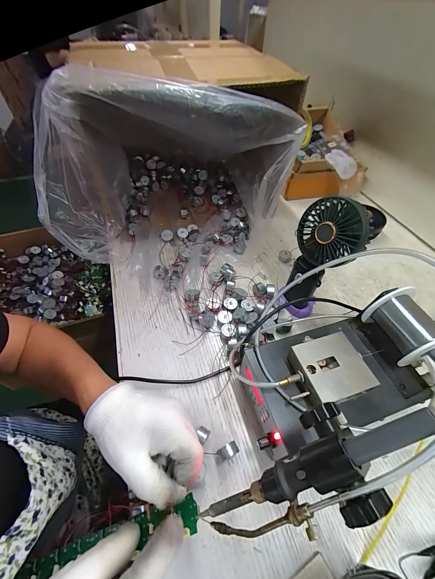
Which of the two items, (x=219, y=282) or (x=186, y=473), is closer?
(x=186, y=473)

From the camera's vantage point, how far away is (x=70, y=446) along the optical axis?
0.292 m

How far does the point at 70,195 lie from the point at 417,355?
0.515 metres

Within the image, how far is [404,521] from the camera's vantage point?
0.830ft

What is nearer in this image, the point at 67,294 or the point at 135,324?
the point at 135,324

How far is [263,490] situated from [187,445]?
7.5 cm

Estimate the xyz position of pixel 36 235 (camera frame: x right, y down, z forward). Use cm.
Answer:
(-45.7, -13.6, 63.1)

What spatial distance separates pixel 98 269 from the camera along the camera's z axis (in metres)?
0.565

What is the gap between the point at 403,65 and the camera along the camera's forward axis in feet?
1.688

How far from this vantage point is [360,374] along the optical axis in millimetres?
251

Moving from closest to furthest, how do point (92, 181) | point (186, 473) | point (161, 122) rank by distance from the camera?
point (186, 473) < point (161, 122) < point (92, 181)

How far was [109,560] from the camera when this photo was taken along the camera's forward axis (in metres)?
0.195

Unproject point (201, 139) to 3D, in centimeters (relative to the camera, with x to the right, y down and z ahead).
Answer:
(-2.5, -22.9, 37.9)

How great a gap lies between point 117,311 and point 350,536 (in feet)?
1.281

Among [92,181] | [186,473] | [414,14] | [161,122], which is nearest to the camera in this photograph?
[186,473]

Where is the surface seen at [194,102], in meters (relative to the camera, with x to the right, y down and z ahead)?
(-0.029, -0.239, 0.319)

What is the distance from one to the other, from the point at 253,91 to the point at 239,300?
0.294 m

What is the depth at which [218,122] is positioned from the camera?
337 mm

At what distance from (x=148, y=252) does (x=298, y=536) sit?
1.389ft

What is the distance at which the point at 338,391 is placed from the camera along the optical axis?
0.798 ft

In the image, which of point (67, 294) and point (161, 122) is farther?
point (67, 294)

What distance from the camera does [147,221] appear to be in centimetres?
51.9

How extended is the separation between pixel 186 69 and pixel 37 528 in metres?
0.527
